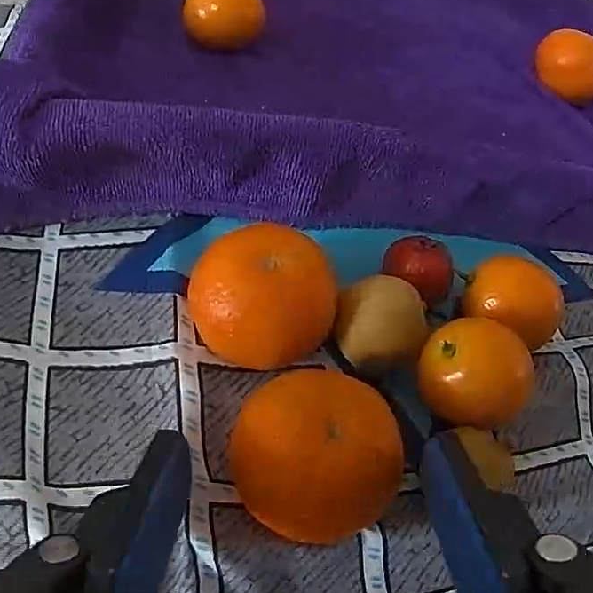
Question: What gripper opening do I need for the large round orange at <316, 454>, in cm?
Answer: 4.0 cm

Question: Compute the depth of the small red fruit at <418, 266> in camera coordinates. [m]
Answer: 0.159 m

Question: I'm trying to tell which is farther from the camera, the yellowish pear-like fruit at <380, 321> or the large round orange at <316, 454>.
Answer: The yellowish pear-like fruit

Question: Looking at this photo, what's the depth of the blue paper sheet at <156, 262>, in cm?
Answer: 15.7 cm

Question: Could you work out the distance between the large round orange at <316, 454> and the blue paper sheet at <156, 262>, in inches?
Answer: 3.1 in

